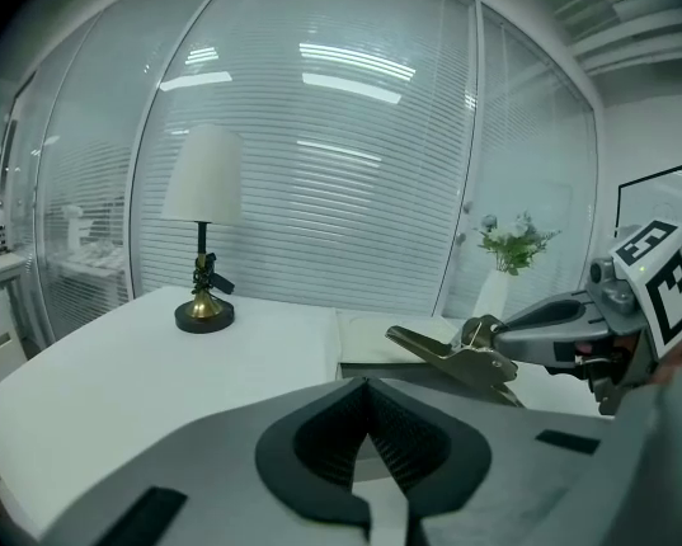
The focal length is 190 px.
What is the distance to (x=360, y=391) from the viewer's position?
0.305 ft

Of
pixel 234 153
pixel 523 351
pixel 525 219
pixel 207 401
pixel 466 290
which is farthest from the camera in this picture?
pixel 466 290

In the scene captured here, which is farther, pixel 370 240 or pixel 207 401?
pixel 370 240

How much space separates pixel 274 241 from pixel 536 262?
3.503 feet

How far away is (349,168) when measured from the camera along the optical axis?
0.515 meters

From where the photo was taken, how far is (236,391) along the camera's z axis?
23.5 cm

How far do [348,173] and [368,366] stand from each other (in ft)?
1.629

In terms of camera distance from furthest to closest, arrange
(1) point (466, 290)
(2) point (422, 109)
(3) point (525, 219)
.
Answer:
(1) point (466, 290) → (2) point (422, 109) → (3) point (525, 219)

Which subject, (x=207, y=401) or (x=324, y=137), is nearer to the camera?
(x=207, y=401)

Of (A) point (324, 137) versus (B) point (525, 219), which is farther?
(A) point (324, 137)

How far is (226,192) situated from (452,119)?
0.693m

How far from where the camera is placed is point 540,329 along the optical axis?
10.5 centimetres

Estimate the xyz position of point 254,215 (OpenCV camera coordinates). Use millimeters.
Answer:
(-249, -166, 531)

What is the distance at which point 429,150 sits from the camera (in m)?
0.507

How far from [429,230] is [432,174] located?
0.179 meters

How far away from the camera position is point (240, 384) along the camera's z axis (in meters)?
0.251

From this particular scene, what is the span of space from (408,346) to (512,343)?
0.098 metres

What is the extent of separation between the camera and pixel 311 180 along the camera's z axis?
1.701ft

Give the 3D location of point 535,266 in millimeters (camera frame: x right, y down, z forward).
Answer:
(870, -47, 614)

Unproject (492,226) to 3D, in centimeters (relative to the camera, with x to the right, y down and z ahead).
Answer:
(39.6, -13.1, 41.4)

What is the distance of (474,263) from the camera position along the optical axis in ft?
1.913

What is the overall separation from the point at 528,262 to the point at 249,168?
0.811 m

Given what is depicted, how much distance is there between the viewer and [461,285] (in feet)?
1.963
